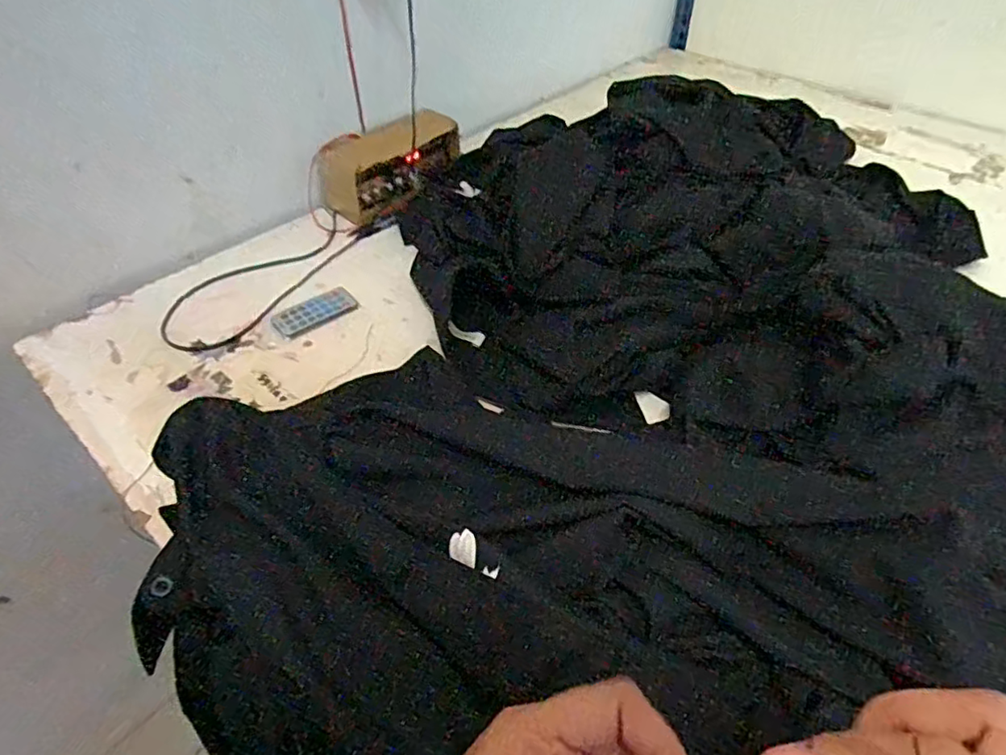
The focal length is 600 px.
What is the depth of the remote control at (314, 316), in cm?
64.2
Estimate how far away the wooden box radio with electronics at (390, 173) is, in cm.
78.0
